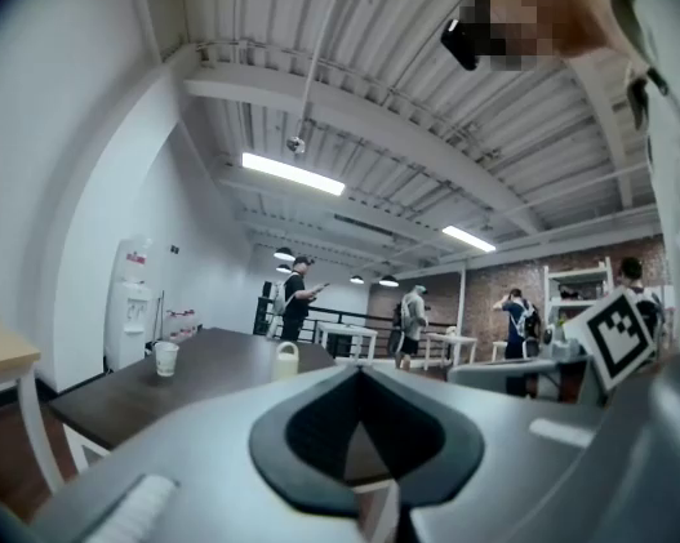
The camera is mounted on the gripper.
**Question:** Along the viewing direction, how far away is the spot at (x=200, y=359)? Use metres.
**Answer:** 0.66 m.

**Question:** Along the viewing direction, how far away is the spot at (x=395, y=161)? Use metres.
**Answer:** About 2.26 m from the camera.

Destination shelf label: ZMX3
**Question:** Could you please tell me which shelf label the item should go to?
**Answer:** Shelf ZMX3

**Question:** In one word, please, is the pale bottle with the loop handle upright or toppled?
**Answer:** Upright

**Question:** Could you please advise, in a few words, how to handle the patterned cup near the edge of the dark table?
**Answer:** Grip gently and keep it level.

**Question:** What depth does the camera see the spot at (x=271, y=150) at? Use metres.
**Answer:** Roughly 2.41 m from the viewpoint.

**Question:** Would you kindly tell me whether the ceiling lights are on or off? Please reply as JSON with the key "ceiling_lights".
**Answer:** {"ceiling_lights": "on"}

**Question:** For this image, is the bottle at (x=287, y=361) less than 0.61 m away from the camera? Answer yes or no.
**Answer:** yes

